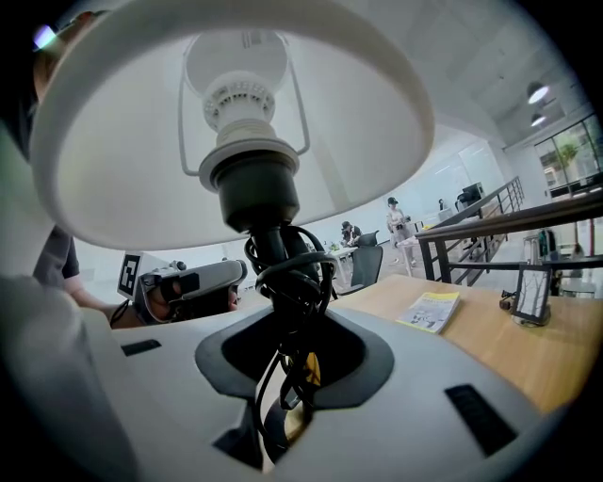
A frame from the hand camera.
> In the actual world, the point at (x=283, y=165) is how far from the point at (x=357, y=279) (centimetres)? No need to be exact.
166
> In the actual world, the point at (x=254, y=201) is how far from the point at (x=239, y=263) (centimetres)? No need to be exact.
11
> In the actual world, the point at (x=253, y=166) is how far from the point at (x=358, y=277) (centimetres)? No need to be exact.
166
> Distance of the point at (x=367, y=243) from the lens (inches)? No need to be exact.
58
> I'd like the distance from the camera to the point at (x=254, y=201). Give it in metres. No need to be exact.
0.07
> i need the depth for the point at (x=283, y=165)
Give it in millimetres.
81
